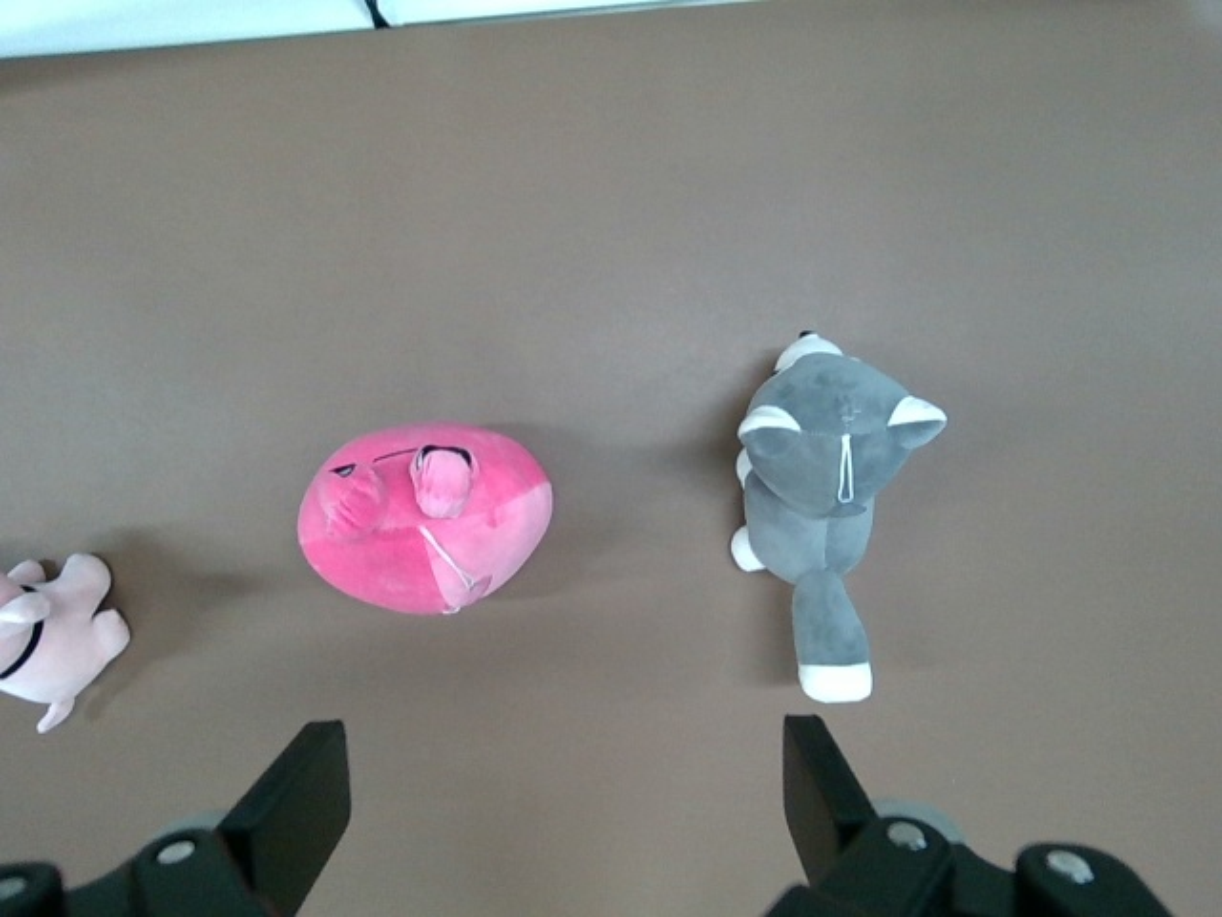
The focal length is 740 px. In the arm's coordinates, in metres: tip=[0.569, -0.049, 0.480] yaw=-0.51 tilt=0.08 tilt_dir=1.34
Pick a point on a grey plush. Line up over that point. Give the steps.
Grey plush: at (829, 428)
Going straight down, the gripper lands at: (611, 510)
Error right in the picture ≈ 0.150 m
Error up in the picture ≈ 0.068 m
Picture right, in the arm's axes = (cos(yaw), sin(yaw)) = (cos(-0.51), sin(-0.51)) = (0.873, -0.488)
Picture up, in the arm's axes = (-sin(yaw), cos(yaw)) = (0.488, 0.873)
Move = error right × picture right + error up × picture up = 0.150 × (0.873, -0.488) + 0.068 × (0.488, 0.873) = (0.164, -0.014) m
Goal = tip + move = (0.569, -0.049) + (0.164, -0.014) = (0.733, -0.063) m
Distance to move = √(0.164² + (-0.014)²) = 0.165 m
Lined up already (within 0.02 m)? 0.165 ≥ 0.02, so no
